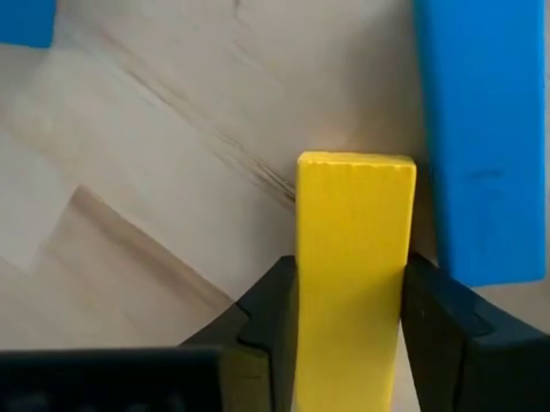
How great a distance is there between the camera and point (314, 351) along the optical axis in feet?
0.322

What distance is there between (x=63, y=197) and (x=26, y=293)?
3.9 cm

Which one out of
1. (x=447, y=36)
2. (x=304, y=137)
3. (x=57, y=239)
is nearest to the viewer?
(x=447, y=36)

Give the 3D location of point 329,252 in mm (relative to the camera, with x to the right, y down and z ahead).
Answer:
(14, 11, 91)

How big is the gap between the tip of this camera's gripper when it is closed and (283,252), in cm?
1.9

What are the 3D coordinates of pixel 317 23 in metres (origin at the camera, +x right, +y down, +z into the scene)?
(0.011, -0.045, 0.090)

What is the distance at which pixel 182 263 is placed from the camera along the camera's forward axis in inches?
4.56

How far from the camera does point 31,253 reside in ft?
0.408

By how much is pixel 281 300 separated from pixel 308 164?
31 millimetres

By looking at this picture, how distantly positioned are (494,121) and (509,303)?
5.5 centimetres

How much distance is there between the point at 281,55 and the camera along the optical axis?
0.094 metres

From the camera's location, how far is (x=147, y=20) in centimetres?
9.7

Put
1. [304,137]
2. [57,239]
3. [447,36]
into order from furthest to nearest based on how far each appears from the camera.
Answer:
1. [57,239]
2. [304,137]
3. [447,36]

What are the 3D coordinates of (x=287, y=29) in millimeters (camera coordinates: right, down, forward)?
(3, -44, 92)

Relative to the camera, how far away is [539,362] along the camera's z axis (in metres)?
0.042

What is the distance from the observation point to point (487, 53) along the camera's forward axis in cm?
7.6

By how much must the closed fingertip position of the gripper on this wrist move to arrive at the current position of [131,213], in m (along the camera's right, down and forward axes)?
(-0.063, -0.017, 0.006)

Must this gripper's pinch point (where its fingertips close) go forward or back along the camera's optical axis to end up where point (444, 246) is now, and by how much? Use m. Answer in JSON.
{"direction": "back", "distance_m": 0.019}

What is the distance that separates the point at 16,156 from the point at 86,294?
0.047 meters

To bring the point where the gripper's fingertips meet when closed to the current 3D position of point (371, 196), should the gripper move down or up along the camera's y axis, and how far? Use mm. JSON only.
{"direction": "up", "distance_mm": 21}

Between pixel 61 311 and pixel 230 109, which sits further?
pixel 61 311

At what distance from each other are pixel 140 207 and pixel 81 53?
0.143ft

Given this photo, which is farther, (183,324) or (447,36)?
(183,324)

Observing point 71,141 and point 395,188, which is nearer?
point 395,188

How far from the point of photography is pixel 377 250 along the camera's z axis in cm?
8.9

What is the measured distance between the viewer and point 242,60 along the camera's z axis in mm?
96

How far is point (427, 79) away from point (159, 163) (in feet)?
0.241
